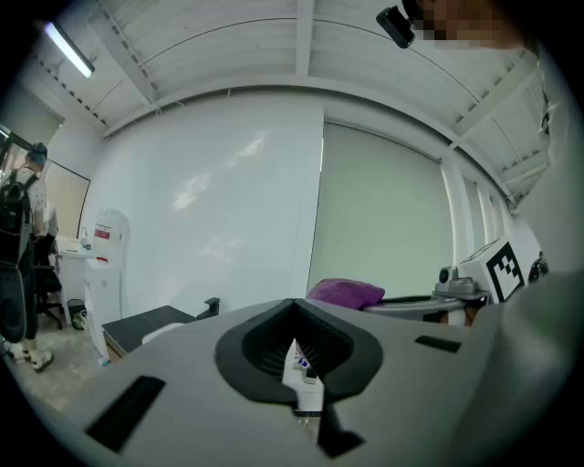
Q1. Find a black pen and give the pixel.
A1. no black pen visible

